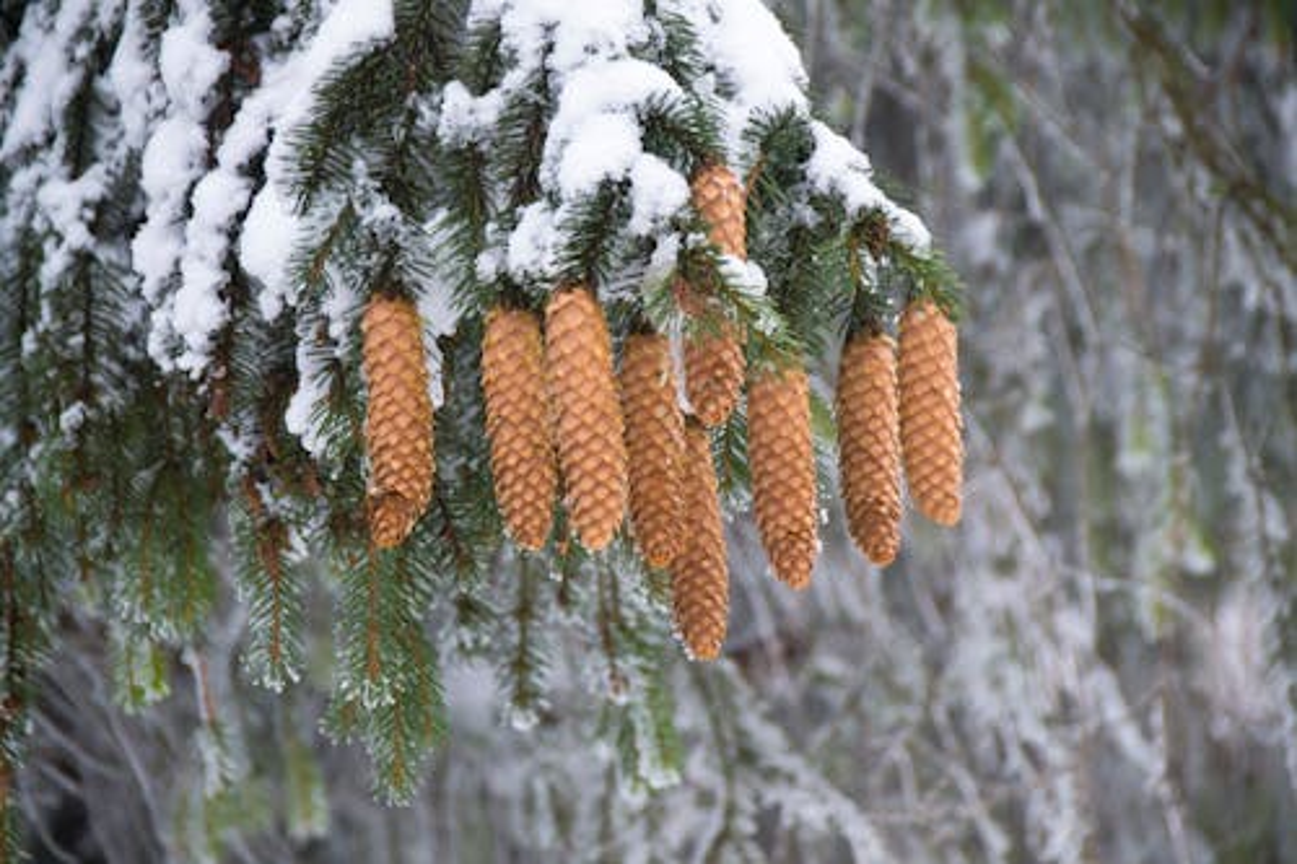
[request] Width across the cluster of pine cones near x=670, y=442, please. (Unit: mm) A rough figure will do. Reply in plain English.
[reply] Around 283 millimeters, I'd say.
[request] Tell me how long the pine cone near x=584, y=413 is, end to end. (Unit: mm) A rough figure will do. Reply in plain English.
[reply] I make the pine cone near x=584, y=413 about 120 millimeters.
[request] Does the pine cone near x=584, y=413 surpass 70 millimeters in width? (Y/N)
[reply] N.
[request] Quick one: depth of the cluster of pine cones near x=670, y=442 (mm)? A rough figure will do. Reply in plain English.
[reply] It's roughly 992 millimeters from the lens.
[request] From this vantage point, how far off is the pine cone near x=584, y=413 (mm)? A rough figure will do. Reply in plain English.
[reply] About 952 millimeters from the camera.
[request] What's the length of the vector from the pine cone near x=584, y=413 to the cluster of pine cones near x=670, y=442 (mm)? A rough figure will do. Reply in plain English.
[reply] Approximately 57 millimeters.
